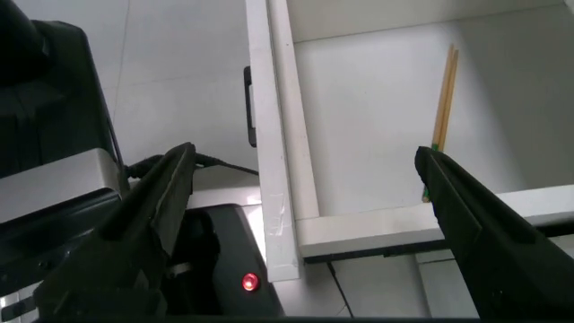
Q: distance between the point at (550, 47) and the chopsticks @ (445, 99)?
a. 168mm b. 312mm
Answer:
a. 168mm
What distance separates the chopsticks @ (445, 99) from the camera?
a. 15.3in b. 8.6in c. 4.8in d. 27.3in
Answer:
a. 15.3in
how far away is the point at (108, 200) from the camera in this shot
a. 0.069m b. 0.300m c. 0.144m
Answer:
b. 0.300m
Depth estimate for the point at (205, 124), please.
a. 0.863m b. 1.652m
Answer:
a. 0.863m
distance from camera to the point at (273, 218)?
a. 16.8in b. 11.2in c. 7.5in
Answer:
c. 7.5in
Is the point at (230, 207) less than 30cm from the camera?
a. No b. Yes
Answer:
a. No
